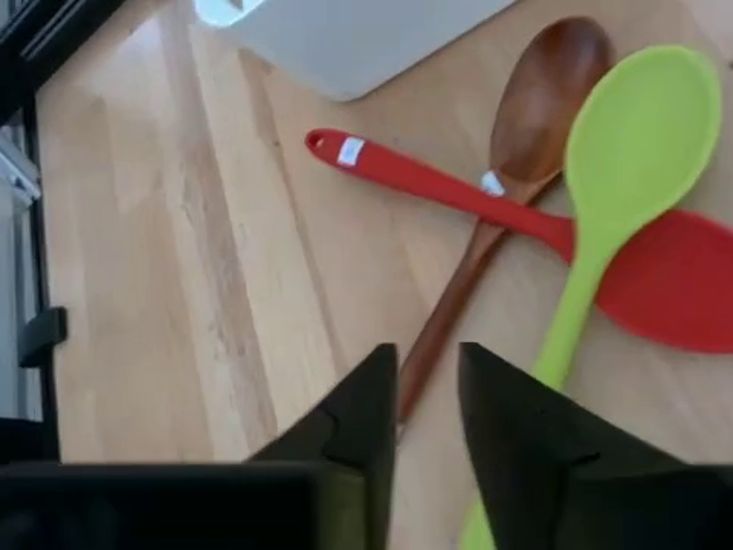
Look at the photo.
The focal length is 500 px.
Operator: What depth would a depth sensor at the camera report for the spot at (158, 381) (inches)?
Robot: about 11.8 inches
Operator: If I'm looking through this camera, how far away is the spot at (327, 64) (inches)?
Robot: about 8.9 inches
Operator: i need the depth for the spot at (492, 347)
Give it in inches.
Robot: about 7.9 inches
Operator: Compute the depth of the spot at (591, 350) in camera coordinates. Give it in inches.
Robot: about 7.2 inches
